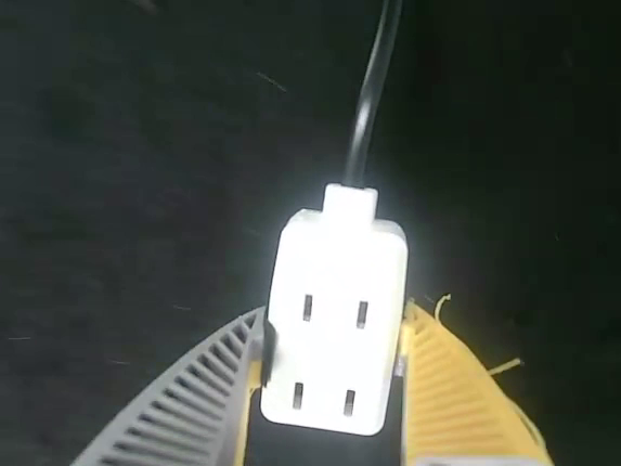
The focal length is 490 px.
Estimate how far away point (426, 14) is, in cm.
13.6
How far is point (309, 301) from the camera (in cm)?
12.1
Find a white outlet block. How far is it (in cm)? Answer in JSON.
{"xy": [336, 306], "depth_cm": 12.0}
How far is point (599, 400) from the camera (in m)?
0.20
